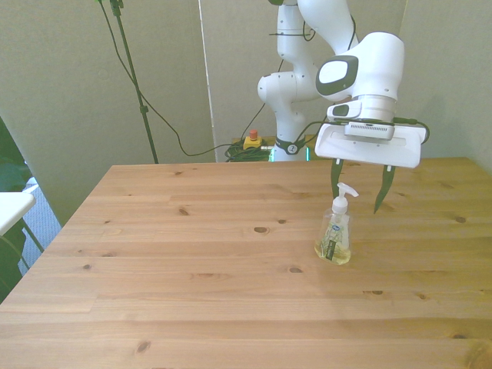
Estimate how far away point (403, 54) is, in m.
0.575
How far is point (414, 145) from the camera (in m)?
0.571
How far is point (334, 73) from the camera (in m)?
0.624
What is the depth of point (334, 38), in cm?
75.5
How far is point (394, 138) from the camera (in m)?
0.585
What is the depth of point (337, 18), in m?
0.715
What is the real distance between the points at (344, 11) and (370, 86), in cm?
25.6
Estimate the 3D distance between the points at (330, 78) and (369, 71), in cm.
7.9
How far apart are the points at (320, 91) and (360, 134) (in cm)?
13.2
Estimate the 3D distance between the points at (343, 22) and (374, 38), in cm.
17.8
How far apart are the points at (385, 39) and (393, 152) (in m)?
0.213
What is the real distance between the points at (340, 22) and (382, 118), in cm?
30.4
